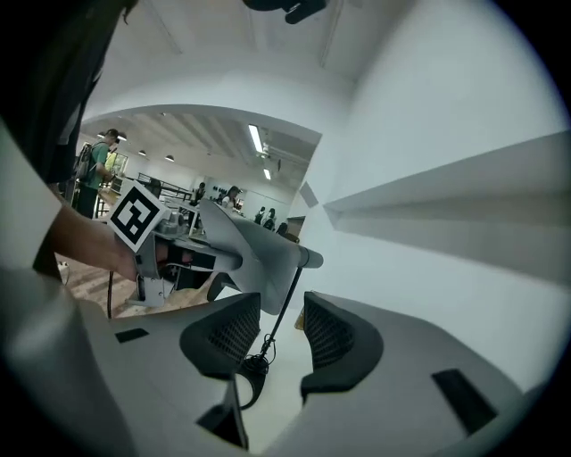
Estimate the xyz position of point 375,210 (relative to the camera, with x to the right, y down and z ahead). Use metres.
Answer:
(0.461, -0.085, 0.610)

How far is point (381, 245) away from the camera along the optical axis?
0.495m

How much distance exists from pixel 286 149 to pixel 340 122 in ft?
7.179

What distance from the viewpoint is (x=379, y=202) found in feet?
1.702

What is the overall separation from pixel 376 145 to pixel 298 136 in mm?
1010

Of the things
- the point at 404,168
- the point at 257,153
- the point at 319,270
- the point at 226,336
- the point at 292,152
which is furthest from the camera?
the point at 257,153

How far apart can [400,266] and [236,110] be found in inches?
67.51

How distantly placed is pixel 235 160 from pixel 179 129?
290.1 cm

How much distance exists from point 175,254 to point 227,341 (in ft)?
0.430

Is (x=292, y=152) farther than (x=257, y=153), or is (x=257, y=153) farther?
(x=257, y=153)

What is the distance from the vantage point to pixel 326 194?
1.002 metres

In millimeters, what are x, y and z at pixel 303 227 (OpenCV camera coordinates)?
(186, 3, 1310)

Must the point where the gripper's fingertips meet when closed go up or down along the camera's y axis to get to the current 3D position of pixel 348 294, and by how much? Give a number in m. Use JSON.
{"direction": "down", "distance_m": 0.273}

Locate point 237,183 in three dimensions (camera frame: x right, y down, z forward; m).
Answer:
(-1.872, -1.735, 5.078)

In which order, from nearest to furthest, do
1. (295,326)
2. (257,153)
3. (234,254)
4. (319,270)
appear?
(234,254) → (295,326) → (319,270) → (257,153)

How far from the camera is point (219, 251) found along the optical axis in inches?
6.77

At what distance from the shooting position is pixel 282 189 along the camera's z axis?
5.063 meters

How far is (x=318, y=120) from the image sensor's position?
3.469 ft

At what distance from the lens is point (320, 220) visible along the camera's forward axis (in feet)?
3.340

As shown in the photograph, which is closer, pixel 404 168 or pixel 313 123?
pixel 404 168

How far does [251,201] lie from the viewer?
5115 millimetres

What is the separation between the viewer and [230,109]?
1060 mm

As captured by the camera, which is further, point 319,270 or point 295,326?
point 319,270

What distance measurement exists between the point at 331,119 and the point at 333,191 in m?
0.820

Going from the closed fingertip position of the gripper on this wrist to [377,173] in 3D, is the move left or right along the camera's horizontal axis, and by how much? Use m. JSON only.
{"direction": "right", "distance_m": 0.342}

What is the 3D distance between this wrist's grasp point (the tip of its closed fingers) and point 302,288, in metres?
0.981

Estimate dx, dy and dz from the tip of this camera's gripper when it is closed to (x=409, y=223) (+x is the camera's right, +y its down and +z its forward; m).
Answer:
(0.456, -0.065, 0.274)
